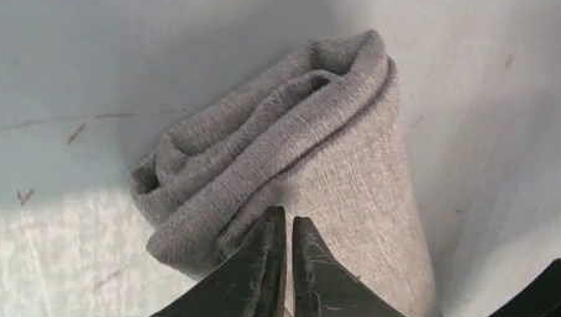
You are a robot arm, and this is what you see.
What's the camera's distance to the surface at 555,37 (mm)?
238
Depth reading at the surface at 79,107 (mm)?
124
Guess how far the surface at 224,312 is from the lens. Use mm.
79
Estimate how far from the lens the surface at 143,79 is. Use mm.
131
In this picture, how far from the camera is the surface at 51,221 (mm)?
133
